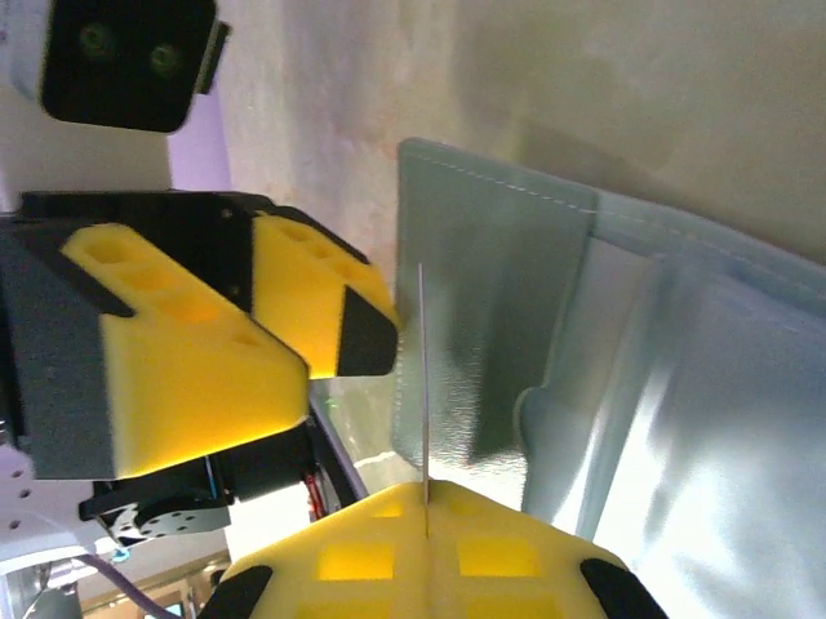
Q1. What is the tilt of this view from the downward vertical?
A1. 66 deg

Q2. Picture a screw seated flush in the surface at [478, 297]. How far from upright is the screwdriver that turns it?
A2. 6 deg

